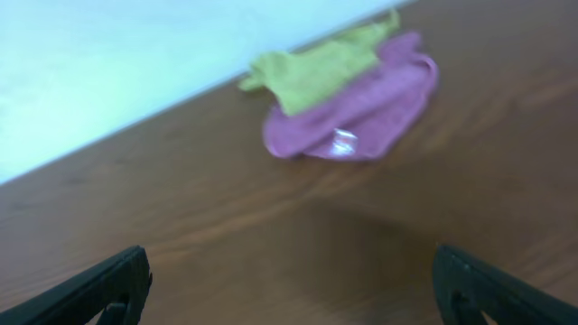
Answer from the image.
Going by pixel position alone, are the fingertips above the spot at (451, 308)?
Yes.
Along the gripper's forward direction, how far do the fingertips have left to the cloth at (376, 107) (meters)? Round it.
Approximately 0.27m.
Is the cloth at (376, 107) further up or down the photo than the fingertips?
Up.
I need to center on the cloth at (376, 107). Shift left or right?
Right.
